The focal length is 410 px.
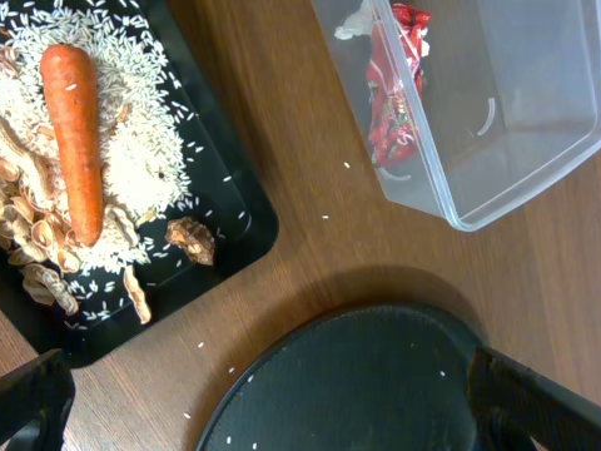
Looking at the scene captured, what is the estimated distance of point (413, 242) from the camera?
41.2 cm

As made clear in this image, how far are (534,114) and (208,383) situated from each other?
0.391 meters

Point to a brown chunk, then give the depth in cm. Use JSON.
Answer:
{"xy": [192, 238], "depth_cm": 30.1}

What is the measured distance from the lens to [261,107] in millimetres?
325

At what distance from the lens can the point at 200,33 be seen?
0.974 ft

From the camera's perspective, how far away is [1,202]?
25.0 centimetres

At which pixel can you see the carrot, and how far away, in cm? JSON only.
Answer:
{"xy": [79, 132], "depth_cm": 25.4}

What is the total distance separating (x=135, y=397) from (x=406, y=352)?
26.6 centimetres

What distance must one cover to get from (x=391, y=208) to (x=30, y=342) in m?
0.311

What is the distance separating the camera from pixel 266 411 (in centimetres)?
37.3

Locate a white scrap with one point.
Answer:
[353,19]

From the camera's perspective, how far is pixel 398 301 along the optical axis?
0.416 m

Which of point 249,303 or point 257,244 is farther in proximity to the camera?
point 249,303

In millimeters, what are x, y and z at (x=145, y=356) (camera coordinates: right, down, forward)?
(-127, 107, 323)

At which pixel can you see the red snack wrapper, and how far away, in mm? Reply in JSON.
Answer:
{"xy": [387, 75], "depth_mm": 273}

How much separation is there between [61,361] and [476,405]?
0.312 ft

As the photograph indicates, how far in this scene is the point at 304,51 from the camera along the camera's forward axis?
33.1 centimetres

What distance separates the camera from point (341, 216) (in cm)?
37.2

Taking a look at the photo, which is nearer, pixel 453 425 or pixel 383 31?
pixel 383 31

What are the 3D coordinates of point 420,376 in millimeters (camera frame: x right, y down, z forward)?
(127, 161, 443)
